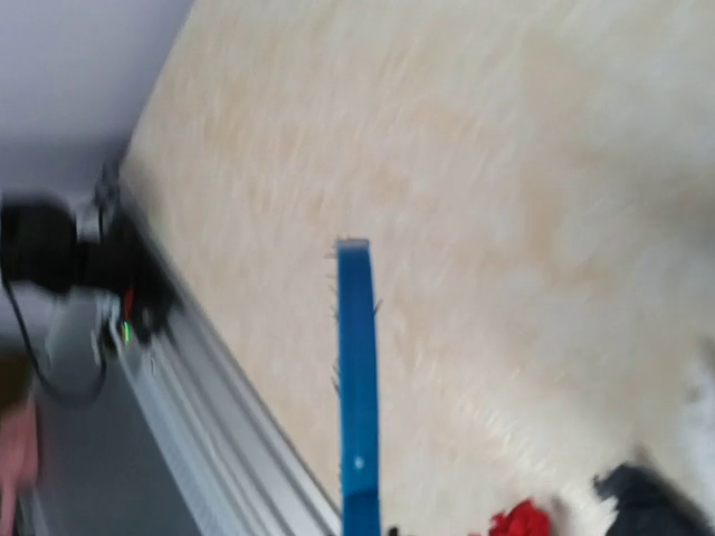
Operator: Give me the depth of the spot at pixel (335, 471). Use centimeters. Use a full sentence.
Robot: The range from the camera to the spot at pixel (335, 471) is 33.8 cm.
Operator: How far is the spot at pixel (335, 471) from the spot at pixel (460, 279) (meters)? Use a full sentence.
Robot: The distance separating the spot at pixel (335, 471) and the spot at pixel (460, 279) is roughly 0.142 m.
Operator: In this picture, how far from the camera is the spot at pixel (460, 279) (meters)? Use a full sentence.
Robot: Measured from the camera, the spot at pixel (460, 279) is 0.301 m away.
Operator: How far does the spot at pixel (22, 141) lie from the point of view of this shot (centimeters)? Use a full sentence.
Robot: The range from the camera to the spot at pixel (22, 141) is 64.5 cm.
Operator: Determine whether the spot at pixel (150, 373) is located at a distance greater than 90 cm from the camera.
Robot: no
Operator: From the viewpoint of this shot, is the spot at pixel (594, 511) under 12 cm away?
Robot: no
